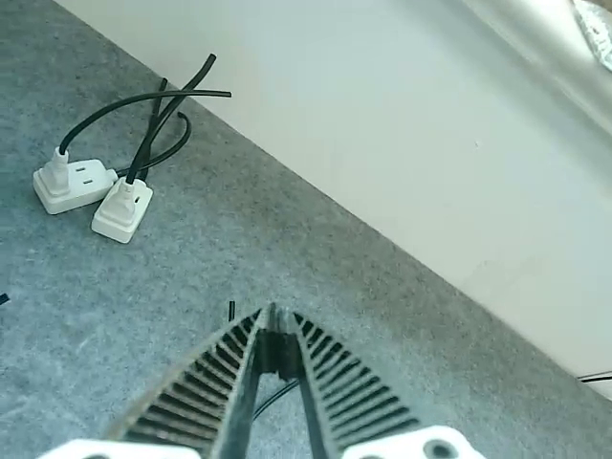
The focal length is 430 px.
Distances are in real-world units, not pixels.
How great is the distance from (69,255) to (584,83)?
384mm

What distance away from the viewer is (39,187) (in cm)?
31.8

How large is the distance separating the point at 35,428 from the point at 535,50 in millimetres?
405

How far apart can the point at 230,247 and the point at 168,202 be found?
0.217 feet

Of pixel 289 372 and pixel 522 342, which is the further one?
pixel 522 342

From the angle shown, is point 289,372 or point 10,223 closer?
point 289,372

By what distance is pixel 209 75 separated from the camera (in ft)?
1.385

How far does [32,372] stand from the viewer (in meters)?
0.274

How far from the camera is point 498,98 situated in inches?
13.27

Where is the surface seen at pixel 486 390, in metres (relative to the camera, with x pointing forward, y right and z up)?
(0.440, 0.170, -0.163)

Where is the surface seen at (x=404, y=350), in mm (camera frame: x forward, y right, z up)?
(416, 83, -116)

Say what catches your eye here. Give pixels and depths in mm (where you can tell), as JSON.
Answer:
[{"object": "thin black cord", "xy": [274, 397]}, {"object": "white wall", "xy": [402, 115], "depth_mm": 377}]

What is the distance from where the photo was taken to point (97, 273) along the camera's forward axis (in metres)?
0.322

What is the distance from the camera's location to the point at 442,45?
1.075 feet

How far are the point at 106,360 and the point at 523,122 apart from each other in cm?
35.6

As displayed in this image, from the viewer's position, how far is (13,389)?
0.870ft

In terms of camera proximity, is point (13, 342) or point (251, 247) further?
point (251, 247)

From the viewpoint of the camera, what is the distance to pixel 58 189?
0.317 metres
